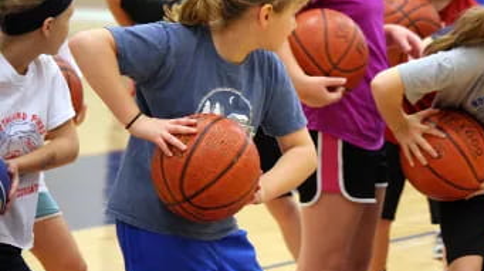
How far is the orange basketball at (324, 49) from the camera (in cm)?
758.8
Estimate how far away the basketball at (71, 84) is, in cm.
833.8
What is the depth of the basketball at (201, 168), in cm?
605.1
